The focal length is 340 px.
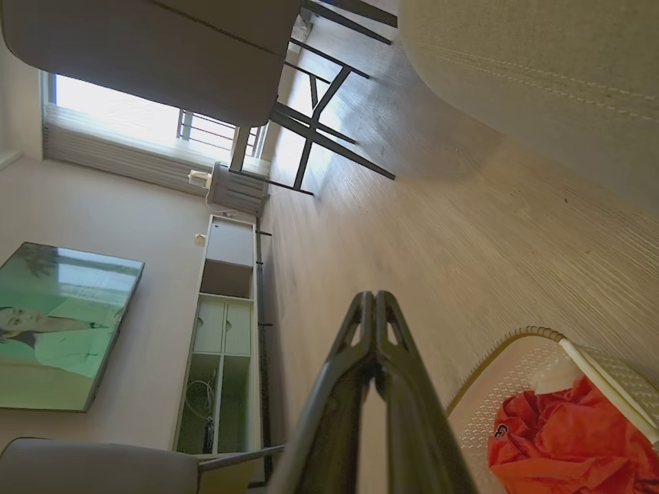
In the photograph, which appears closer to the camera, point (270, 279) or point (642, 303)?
point (642, 303)

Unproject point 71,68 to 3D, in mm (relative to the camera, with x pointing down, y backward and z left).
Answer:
(-384, -781, 553)

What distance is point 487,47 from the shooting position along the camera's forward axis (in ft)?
0.784

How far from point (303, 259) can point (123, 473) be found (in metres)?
1.183

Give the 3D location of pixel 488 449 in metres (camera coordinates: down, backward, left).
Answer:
(0.296, -0.466, -0.230)

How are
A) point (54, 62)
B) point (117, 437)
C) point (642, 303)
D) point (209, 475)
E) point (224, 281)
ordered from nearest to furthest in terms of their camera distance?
1. point (642, 303)
2. point (54, 62)
3. point (209, 475)
4. point (117, 437)
5. point (224, 281)

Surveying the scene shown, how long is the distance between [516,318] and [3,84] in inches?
182.01

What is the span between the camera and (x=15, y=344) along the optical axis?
6.814 feet

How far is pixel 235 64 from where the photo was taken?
861 millimetres

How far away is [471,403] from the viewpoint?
45.9 centimetres

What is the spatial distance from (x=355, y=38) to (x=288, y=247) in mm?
1368

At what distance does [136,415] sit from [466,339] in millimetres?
1970

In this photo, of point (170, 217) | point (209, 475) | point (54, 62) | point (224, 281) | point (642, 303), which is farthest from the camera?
point (170, 217)

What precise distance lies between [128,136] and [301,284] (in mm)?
3150

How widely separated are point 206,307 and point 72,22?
1.656 m

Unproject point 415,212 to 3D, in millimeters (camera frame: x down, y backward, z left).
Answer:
(-97, -941, -244)

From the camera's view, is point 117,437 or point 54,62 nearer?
point 54,62

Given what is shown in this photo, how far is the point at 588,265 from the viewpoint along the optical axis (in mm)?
455

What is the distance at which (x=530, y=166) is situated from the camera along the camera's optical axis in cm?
58.7

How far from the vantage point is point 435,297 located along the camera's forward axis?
0.787m

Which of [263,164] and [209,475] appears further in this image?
[263,164]

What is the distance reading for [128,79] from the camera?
822mm

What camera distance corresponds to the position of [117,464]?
1187mm
